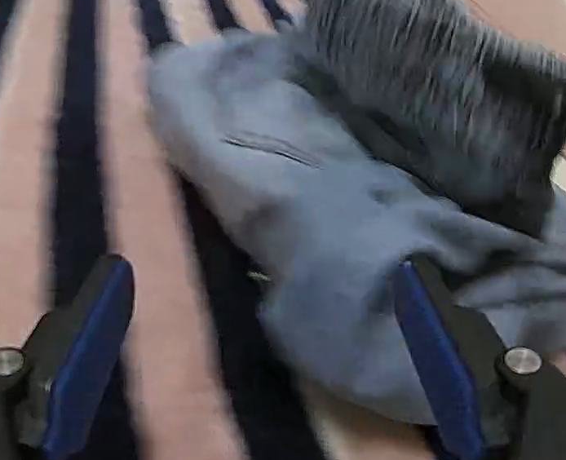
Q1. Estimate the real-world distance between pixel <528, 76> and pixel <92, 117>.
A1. Around 23.5cm.

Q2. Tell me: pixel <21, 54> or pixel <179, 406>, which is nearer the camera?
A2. Should be pixel <179, 406>.

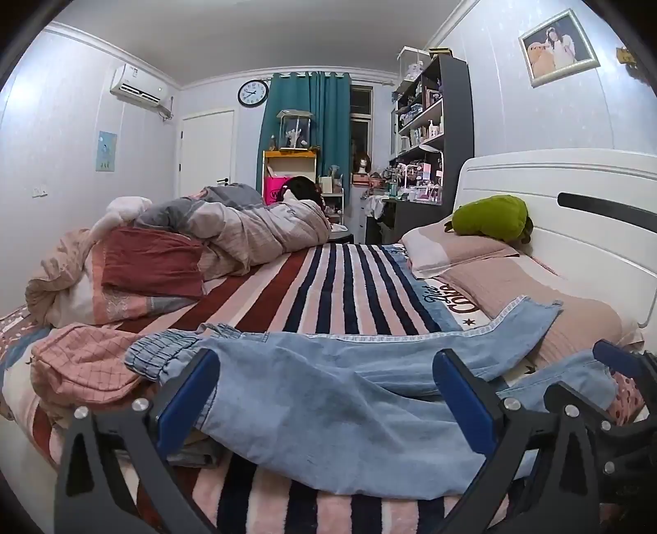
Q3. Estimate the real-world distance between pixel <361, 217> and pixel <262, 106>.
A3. Around 201.7cm.

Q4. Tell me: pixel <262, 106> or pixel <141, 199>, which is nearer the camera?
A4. Should be pixel <141, 199>.

